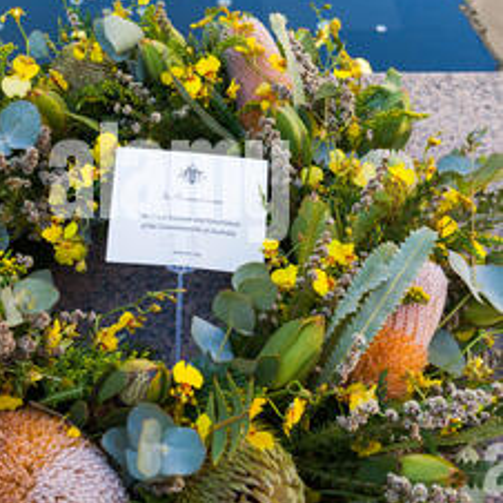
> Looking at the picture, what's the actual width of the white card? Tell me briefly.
Close to 10.8cm.
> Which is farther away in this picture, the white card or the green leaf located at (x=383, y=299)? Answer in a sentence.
My answer is the white card.
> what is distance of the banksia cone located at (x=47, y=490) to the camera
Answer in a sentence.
The camera is 51.1cm from the banksia cone located at (x=47, y=490).
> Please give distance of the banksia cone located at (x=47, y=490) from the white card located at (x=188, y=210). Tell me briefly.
Close to 21.7cm.
